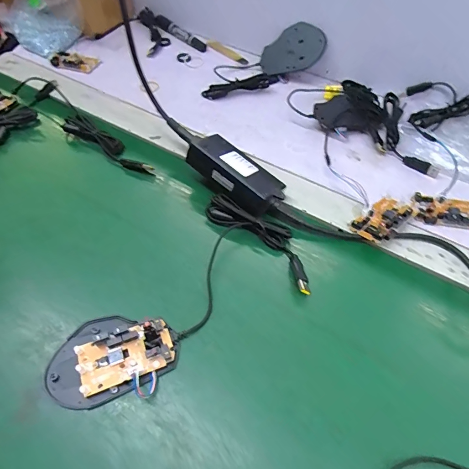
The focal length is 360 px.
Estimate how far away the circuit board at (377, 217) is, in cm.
41.2
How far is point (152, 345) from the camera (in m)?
0.33
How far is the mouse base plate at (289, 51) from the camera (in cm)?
58.5
